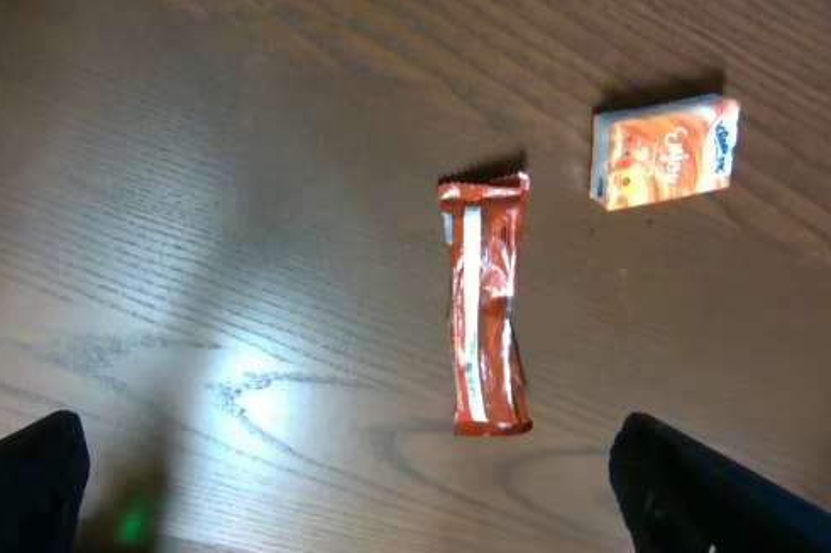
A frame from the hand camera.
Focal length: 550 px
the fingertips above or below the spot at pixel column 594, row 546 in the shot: Above.
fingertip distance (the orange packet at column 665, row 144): 0.281 metres.
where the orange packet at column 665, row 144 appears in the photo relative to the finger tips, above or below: Above.
